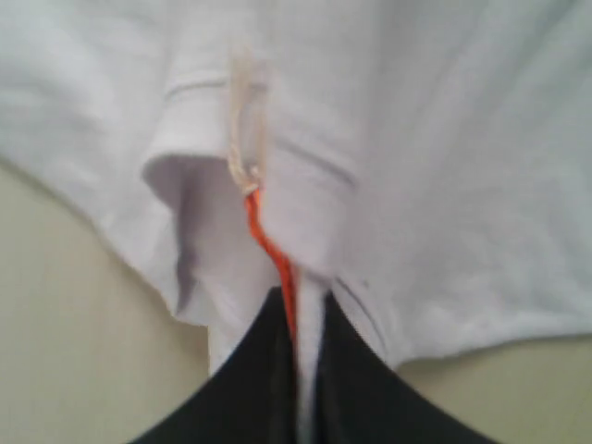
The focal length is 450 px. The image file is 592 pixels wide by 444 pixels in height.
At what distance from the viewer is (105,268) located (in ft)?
0.656

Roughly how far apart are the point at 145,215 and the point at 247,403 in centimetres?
13.1

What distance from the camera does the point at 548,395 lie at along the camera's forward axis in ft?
0.612

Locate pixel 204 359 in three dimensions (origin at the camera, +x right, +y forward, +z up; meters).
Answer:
(-0.040, 0.206, -0.071)

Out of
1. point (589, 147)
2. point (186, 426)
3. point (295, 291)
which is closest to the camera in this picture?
point (186, 426)

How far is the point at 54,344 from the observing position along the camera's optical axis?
21.6cm

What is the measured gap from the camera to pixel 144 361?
211mm

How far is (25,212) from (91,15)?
0.087 meters

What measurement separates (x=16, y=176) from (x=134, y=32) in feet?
0.260

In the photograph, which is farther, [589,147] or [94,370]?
[94,370]

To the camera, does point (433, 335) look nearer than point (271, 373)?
No

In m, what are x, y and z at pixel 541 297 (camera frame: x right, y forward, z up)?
(0.090, 0.167, -0.035)

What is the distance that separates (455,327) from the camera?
17.1 centimetres

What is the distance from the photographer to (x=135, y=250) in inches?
7.42

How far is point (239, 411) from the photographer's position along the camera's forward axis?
0.066 metres

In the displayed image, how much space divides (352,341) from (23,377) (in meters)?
0.206

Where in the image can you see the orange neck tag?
(274, 251)

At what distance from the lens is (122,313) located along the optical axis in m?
0.206
